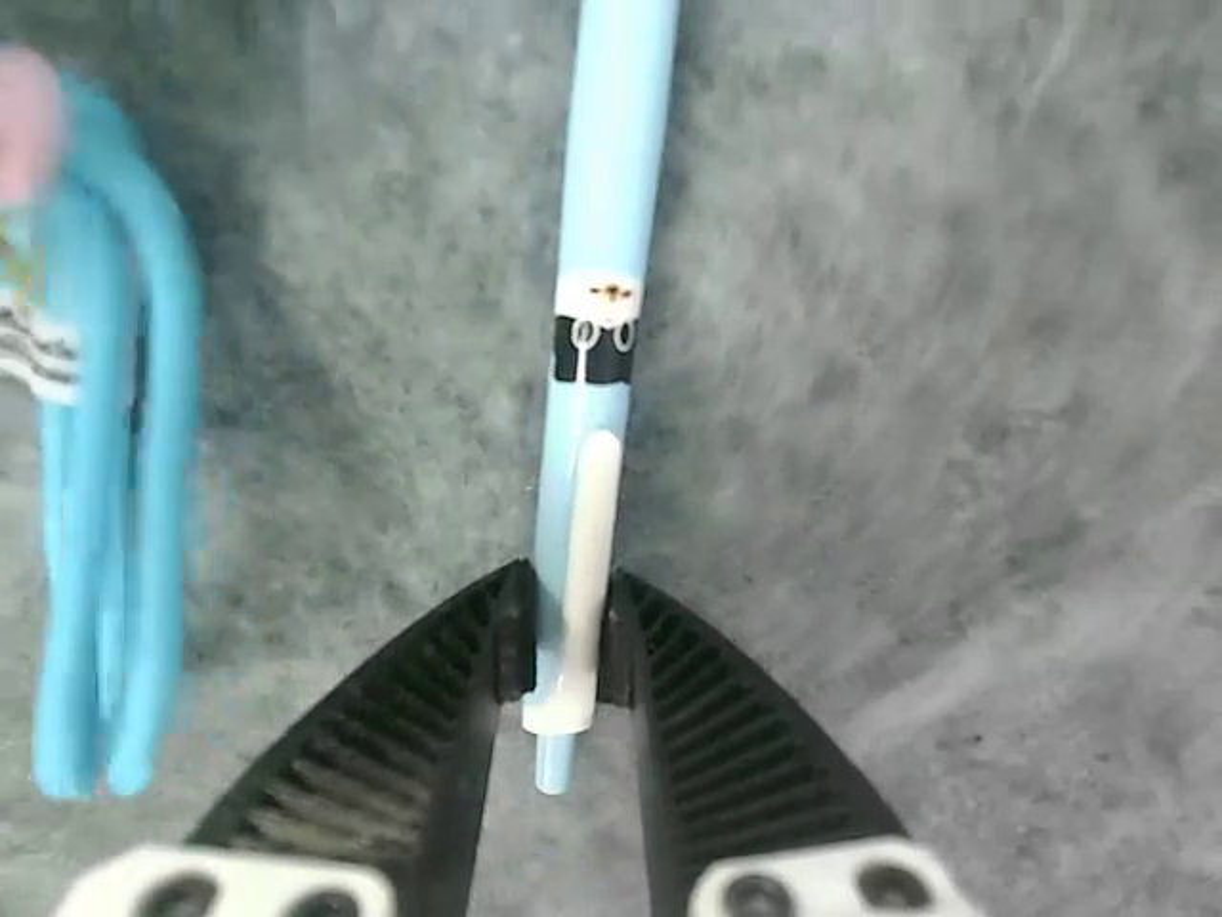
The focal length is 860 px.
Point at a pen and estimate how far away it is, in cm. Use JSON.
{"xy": [608, 190], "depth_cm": 10.1}
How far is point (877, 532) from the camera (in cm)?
12.7
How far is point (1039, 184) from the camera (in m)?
0.111
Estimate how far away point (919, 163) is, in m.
0.110
